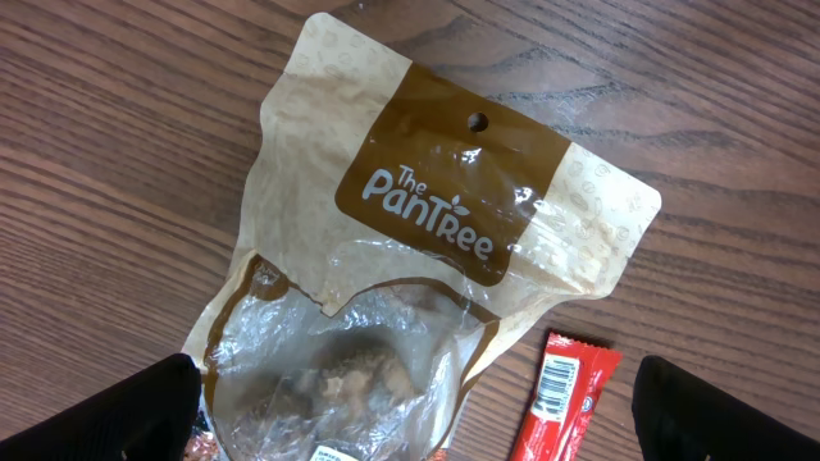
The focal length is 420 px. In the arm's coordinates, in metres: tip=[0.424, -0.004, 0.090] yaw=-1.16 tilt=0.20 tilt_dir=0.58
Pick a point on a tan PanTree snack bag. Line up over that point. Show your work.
Tan PanTree snack bag: at (437, 219)
Going straight down, the gripper lands at: (414, 275)
Error right in the picture ≈ 0.009 m
Error up in the picture ≈ 0.022 m
Picture right, in the arm's axes = (cos(yaw), sin(yaw)) = (cos(-1.16), sin(-1.16)) = (0.399, -0.917)
Picture up, in the arm's axes = (-sin(yaw), cos(yaw)) = (0.917, 0.399)
Move = error right × picture right + error up × picture up = 0.009 × (0.399, -0.917) + 0.022 × (0.917, 0.399) = (0.024, 0.001) m
Goal = tip + move = (0.424, -0.004) + (0.024, 0.001) = (0.448, -0.003) m
Distance to move = √(0.024² + 0.001²) = 0.024 m
Lined up already (within 0.02 m)? 0.024 ≥ 0.02, so no
